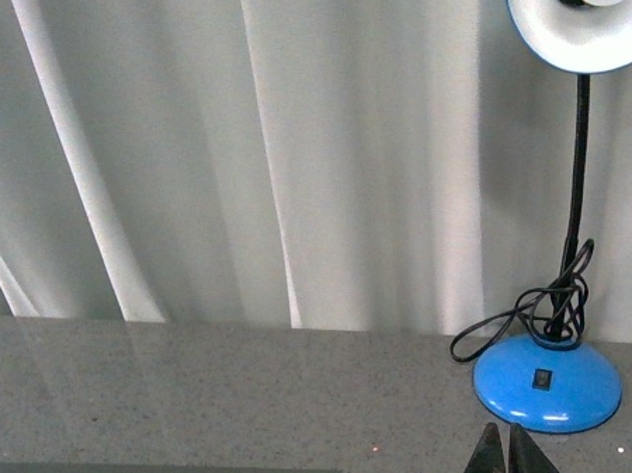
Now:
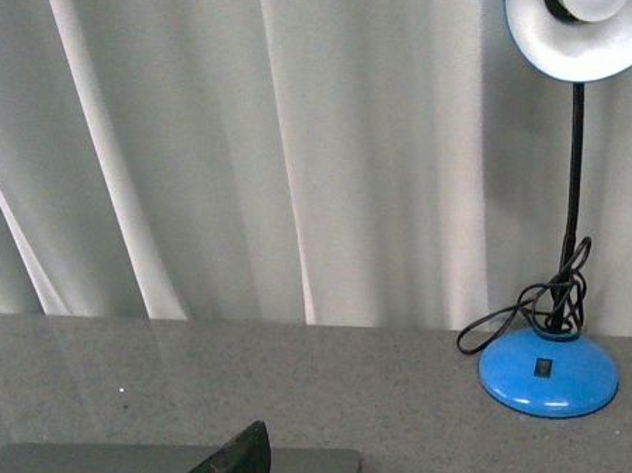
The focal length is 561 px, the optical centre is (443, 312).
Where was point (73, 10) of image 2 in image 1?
out of view
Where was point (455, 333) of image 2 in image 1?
[449, 338]
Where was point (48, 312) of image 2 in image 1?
[16, 313]
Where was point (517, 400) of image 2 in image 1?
[514, 414]
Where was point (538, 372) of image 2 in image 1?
[537, 384]
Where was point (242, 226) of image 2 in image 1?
[222, 224]
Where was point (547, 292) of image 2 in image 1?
[546, 297]
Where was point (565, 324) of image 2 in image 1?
[565, 331]
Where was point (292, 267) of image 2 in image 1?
[276, 267]
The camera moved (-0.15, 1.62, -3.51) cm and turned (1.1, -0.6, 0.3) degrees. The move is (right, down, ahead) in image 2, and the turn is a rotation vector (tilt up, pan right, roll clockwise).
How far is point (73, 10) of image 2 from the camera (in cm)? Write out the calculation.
Same point in image 1: out of view, so can't triangulate
Estimated depth ≈ 49.2 cm
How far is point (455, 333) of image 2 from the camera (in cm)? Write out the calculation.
Same point in image 1: (449, 338)
Lens distortion: small
Without the rotation = (449, 338) rotated by (-1.1, 0.6, -0.3) degrees = (455, 349)
Parallax in y = 349 - 333 = 16 px
Pixels from centre = 349 - 312 = 37 px
Depth = (focal length * move down - pixels from centre * move ahead) / parallax = (561 * 1.62 - 37 * (-3.51)) / 16 = (908.82 - (-129.87)) / 16 = 1038.69 / 16 = 64.9 cm
